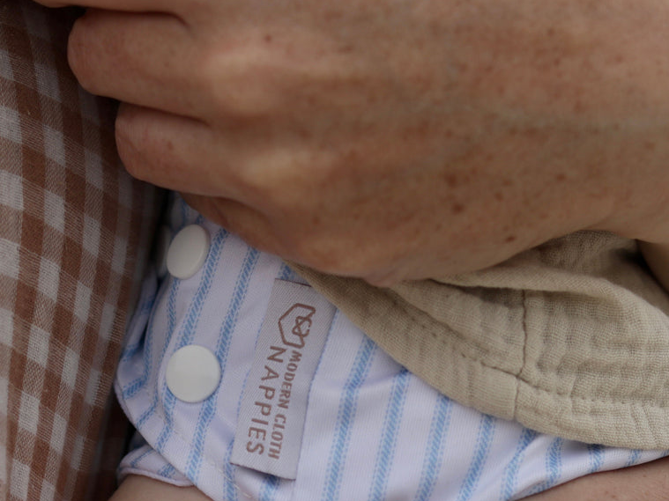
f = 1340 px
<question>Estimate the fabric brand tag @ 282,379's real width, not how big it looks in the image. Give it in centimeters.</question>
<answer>Width-wise, the fabric brand tag @ 282,379 comes in at 1.3 centimeters.</answer>
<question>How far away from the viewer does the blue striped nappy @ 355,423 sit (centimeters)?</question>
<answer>From the viewpoint of this photo, the blue striped nappy @ 355,423 is 28.0 centimeters away.</answer>
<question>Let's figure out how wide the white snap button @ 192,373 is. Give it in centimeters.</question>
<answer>Edge to edge, the white snap button @ 192,373 spans 1.2 centimeters.</answer>
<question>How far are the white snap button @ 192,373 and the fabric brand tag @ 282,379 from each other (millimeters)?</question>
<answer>The 3D distance between the white snap button @ 192,373 and the fabric brand tag @ 282,379 comes to 20 millimeters.</answer>
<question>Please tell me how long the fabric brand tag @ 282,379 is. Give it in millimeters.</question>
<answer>Physically, the fabric brand tag @ 282,379 is about 40 millimeters in length.</answer>
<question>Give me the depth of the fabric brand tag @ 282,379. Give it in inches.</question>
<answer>Measured from the camera, the fabric brand tag @ 282,379 is 11.1 inches away.</answer>
